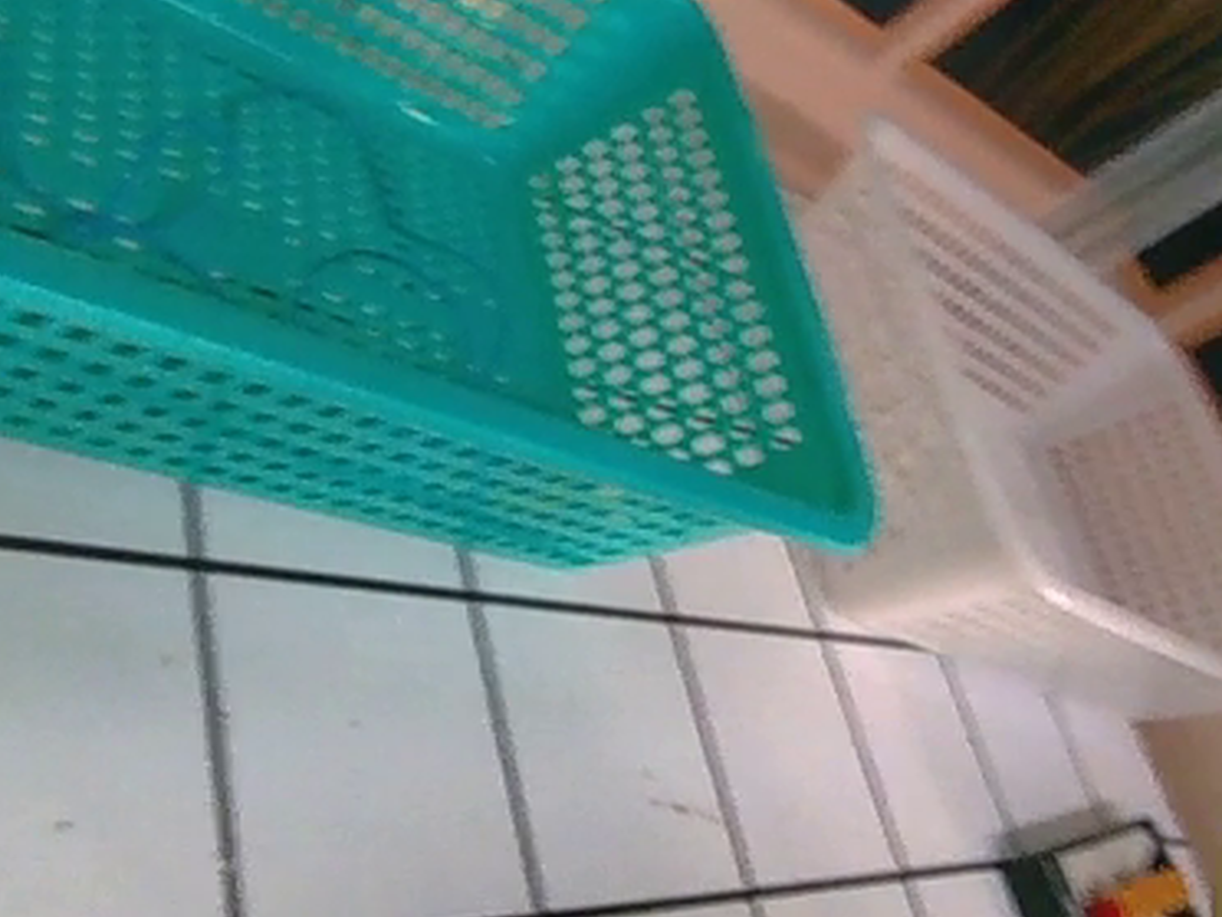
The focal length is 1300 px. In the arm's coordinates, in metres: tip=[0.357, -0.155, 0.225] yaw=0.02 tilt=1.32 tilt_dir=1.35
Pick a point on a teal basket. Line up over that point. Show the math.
Teal basket: pixel (116, 90)
Spot straight below the gripper: below the picture
Offset right in the picture ≈ -0.009 m
Offset up in the picture ≈ 0.321 m
Picture right, in the arm's axes = (cos(yaw), sin(yaw)) = (cos(0.02), sin(0.02)) = (1.000, 0.020)
Picture up, in the arm's axes = (-sin(yaw), cos(yaw)) = (-0.020, 1.000)
Move = offset right * picture right + offset up * picture up = -0.009 * (1.000, 0.020) + 0.321 * (-0.020, 1.000) = (-0.015, 0.321) m
Goal = tip + move = (0.357, -0.155) + (-0.015, 0.321) = (0.342, 0.166) m
Distance to move = sqrt((-0.015)^2 + 0.321^2) = 0.321 m
Lined up before the move (within 0.02 m)? 0.321 >= 0.02, so no
